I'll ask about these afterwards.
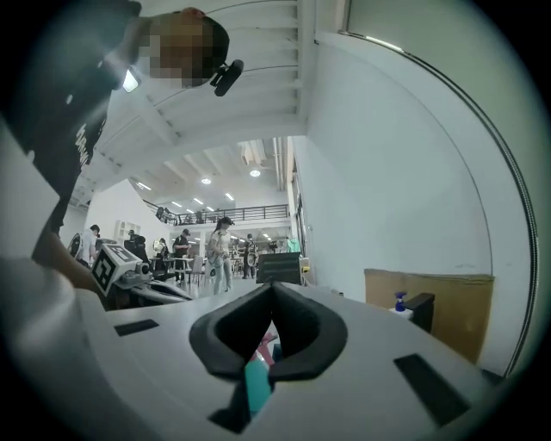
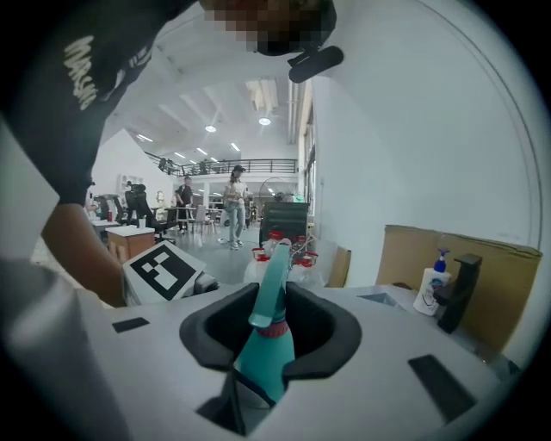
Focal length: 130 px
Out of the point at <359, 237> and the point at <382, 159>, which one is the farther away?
the point at <359, 237>
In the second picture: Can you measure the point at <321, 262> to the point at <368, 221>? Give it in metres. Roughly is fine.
0.6 m
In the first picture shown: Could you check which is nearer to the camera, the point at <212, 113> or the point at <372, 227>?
the point at <372, 227>
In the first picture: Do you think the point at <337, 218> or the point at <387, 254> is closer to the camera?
the point at <387, 254>
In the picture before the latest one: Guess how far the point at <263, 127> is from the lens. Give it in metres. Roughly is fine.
1.5 m
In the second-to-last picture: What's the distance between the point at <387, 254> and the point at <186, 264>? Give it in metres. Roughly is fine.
3.7 m
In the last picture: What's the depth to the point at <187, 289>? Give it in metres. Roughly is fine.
0.1 m
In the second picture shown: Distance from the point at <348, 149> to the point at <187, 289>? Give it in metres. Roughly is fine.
1.3 m
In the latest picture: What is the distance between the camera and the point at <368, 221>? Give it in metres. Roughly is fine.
0.7 m
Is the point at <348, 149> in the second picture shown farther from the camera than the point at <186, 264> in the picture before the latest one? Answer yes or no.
no
